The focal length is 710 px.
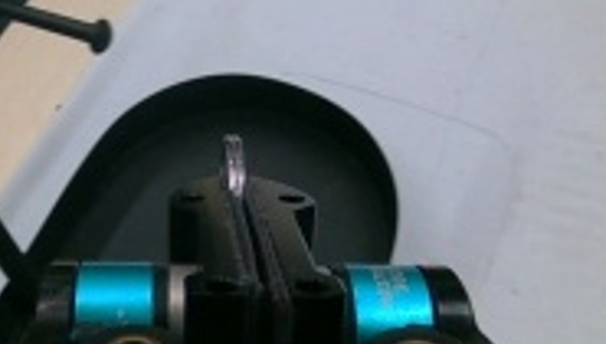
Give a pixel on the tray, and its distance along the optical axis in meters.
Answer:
(325, 139), 0.372 meters

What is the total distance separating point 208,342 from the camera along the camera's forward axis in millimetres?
82

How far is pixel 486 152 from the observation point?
0.380 meters

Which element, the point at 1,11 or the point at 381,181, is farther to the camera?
the point at 381,181

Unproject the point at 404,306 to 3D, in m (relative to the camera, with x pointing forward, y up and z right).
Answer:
(0.089, -0.016, 0.012)

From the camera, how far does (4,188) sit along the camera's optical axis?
14.39 inches

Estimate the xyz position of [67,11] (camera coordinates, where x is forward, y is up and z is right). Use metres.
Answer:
(0.451, 0.106, -0.154)

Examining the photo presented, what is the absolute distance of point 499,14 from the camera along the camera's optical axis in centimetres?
42.7

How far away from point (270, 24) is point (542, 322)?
21.5cm

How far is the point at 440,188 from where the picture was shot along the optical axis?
36.8 cm

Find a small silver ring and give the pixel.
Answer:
[234, 158]

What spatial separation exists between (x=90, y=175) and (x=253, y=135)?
90 millimetres

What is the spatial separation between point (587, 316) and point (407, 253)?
7.9 cm

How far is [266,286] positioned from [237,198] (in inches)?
1.45

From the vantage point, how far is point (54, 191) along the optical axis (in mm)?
363

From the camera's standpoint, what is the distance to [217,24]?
1.388 feet

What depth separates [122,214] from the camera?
13.97 inches

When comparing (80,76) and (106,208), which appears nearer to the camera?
(106,208)

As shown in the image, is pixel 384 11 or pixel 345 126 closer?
pixel 345 126
